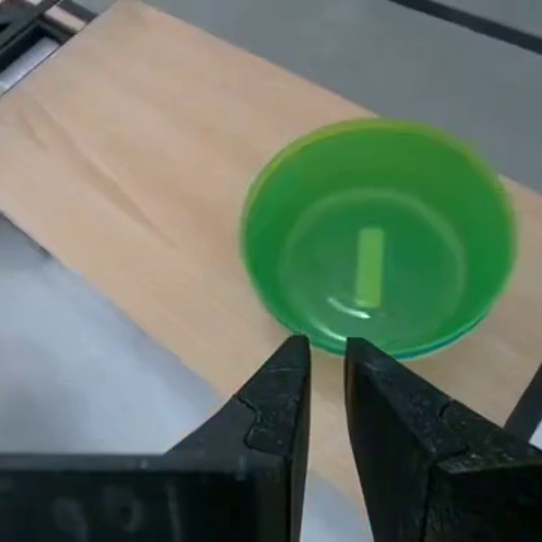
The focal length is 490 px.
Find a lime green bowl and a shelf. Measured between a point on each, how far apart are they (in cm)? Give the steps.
Lime green bowl: pixel (380, 240), depth ≈ 24.8 cm
Shelf: pixel (142, 136), depth ≈ 34.5 cm
Offset in the image plane ≈ 16.9 cm
Depth offset = 34.5 - 24.8 = 9.7 cm
Straight-line distance = sqrt(offset in the image plane^2 + depth offset^2) = sqrt(16.9^2 + 9.7^2) = 19.5 cm
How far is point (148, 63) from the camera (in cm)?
37.6
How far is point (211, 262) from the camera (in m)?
0.290
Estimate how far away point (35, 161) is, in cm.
34.5
